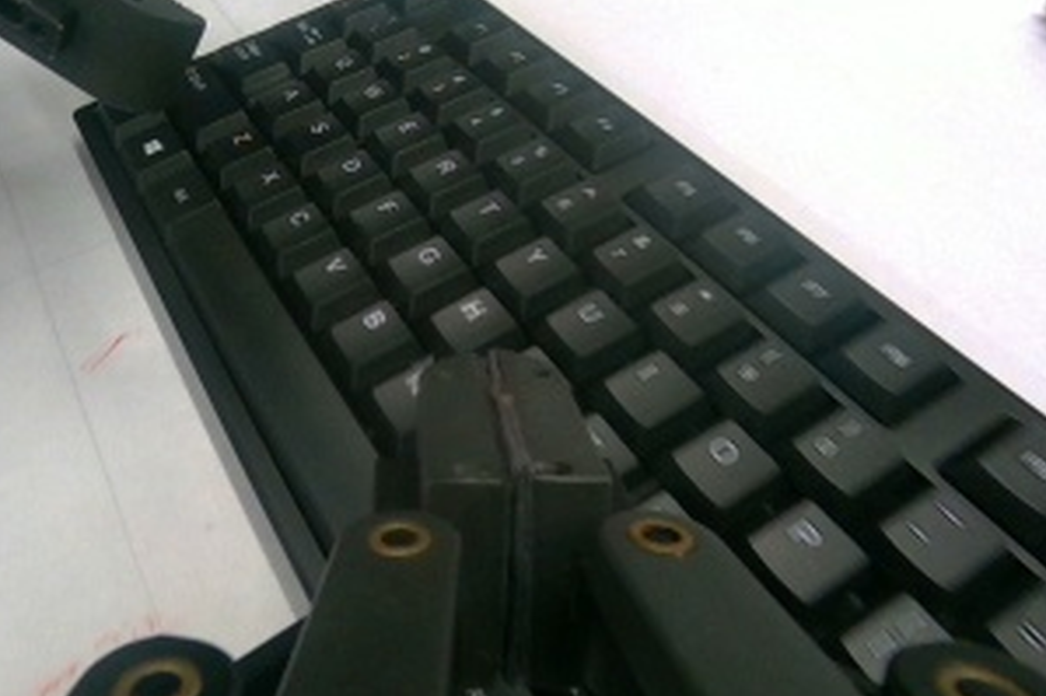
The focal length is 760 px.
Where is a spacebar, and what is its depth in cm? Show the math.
Location: (316, 438)
Opposite edges: (239, 394), (314, 356)
Apparent span = sqrt((314 - 239)^2 + (394 - 356)^2) = 84 px
True span: about 1.7 cm
Distance from the camera = focal length * true span / apparent span = 760 * 1.7 / 84 = 15.4 cm
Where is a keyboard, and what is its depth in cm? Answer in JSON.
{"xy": [404, 201], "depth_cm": 17.9}
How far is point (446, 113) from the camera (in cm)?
19.7
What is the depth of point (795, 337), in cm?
15.0
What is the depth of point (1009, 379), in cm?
16.2
